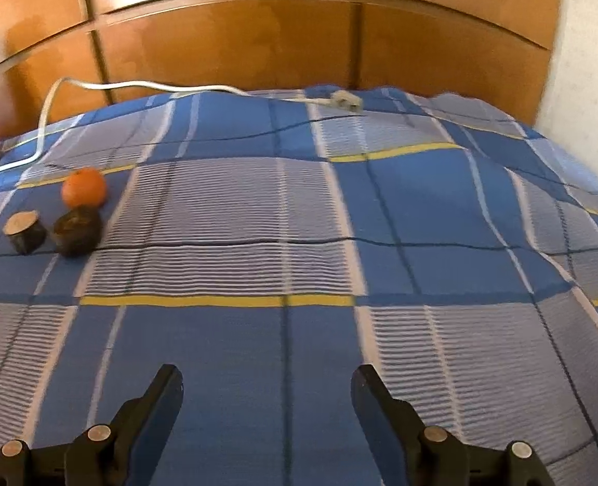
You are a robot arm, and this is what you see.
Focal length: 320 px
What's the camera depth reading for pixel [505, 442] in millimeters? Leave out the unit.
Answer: 105
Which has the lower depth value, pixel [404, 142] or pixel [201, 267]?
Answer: pixel [201, 267]
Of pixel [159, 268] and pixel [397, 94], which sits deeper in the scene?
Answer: pixel [397, 94]
